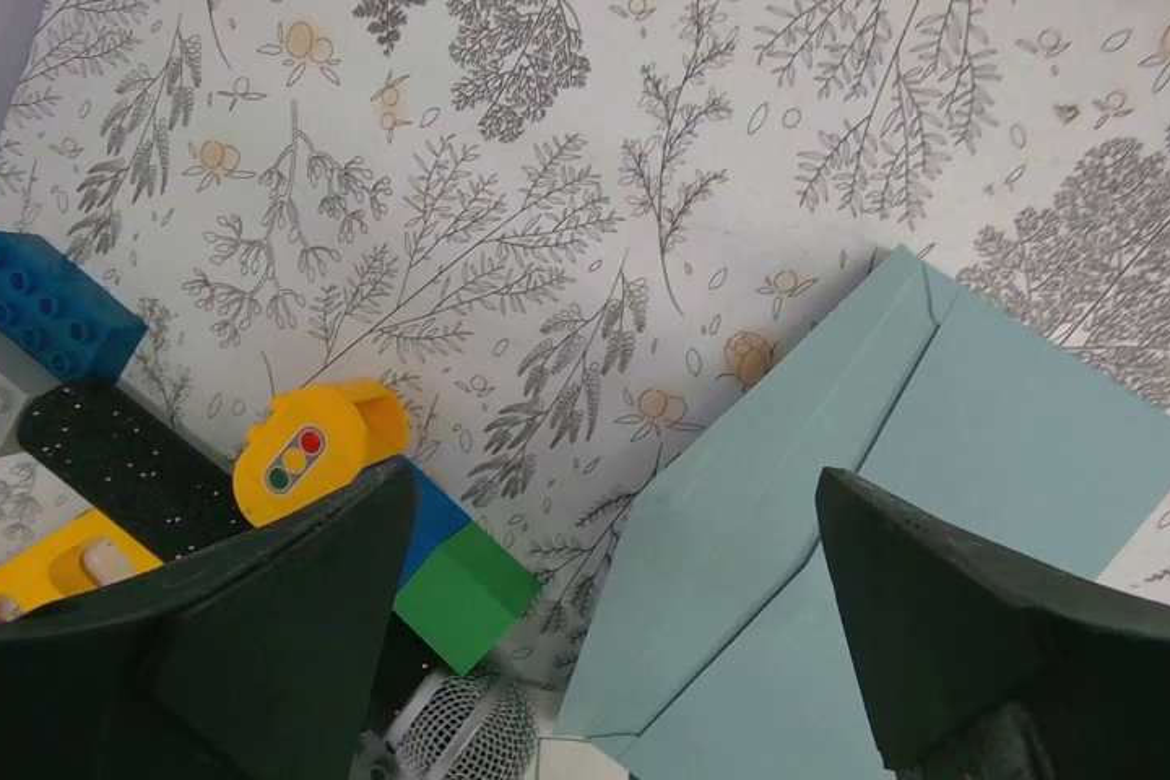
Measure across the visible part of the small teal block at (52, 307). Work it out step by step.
Real span ≈ 3.7 cm
Edge pixels: (21, 345), (82, 272)
Span in the image = √((82 − 21)² + (345 − 272)²) = 95 px
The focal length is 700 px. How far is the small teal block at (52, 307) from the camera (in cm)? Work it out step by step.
Depth = focal length × real span ÷ span in the image = 700 × 3.7 ÷ 95 = 27.3 cm
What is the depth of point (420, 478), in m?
0.272
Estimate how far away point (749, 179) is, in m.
0.242
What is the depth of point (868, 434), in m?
0.245
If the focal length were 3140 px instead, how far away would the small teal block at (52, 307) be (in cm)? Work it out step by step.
Depth = focal length × real span ÷ span in the image = 3140 × 3.7 ÷ 95 = 122.3 cm
